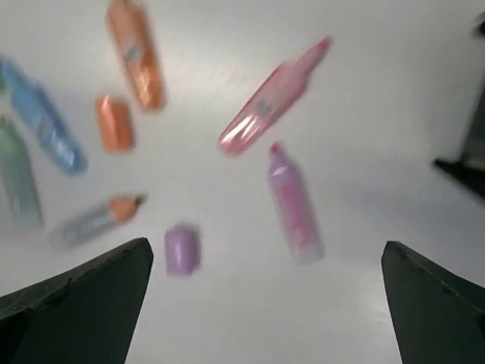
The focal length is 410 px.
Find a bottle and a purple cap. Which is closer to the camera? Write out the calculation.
Bottle: pixel (286, 85), depth ≈ 31.5 cm
Purple cap: pixel (182, 249), depth ≈ 35.7 cm
Depths: 31.5 < 35.7
Answer: bottle
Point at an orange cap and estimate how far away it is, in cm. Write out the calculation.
Location: (116, 128)
Edge pixels: (109, 95), (120, 151)
Size in pixels = √((120 − 109)² + (151 − 95)²) = 57 px
Actual size ≈ 4.9 cm
Distance from the camera = focal length × actual size / size in pixels = 410 × 4.9 / 57 = 35.2 cm
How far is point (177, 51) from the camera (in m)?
0.33
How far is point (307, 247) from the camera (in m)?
0.35
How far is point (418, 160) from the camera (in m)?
0.32
